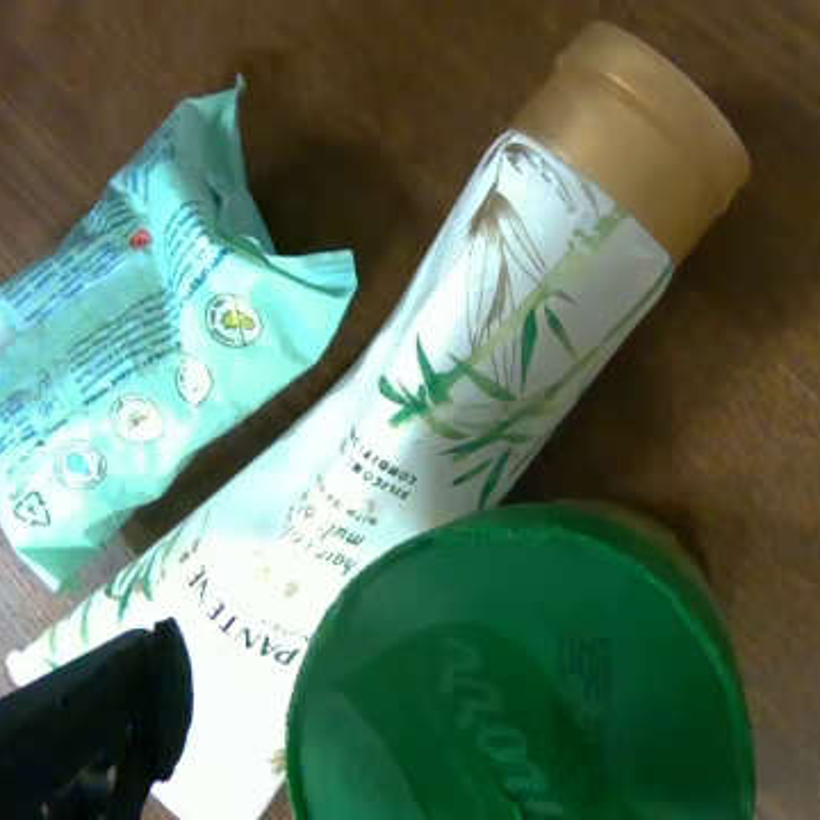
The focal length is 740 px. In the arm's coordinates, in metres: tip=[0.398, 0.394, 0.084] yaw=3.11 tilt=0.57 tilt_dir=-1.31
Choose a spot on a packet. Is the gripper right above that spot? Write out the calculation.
Packet: pixel (119, 354)
Where the gripper would land: (527, 666)
Offset right in the picture ≈ -0.110 m
Offset up in the picture ≈ 0.057 m
Picture right, in the arm's axes = (cos(yaw), sin(yaw)) = (cos(3.11), sin(3.11)) = (-1.000, 0.032)
Picture up, in the arm's axes = (-sin(yaw), cos(yaw)) = (-0.032, -1.000)
Move = offset right × picture right + offset up × picture up = -0.110 × (-1.000, 0.032) + 0.057 × (-0.032, -1.000) = (0.108, -0.061) m
Target = tip + move = (0.398, 0.394) + (0.108, -0.061) = (0.506, 0.333) m
Distance to move = √(0.108² + (-0.061)²) = 0.124 m
Lined up (within 0.02 m)? 0.124 ≥ 0.02, so no
